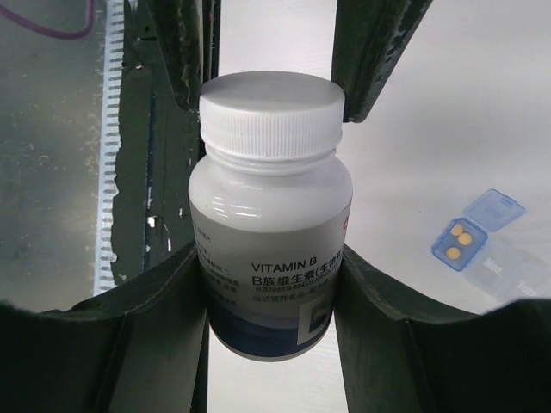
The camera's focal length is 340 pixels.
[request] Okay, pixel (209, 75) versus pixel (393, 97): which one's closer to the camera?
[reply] pixel (393, 97)
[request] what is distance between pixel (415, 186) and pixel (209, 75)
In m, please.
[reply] 0.239
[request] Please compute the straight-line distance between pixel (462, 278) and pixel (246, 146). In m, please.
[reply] 0.276
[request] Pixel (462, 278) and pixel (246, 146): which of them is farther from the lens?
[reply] pixel (462, 278)
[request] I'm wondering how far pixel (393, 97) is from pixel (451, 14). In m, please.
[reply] 0.087
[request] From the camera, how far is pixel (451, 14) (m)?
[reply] 0.297
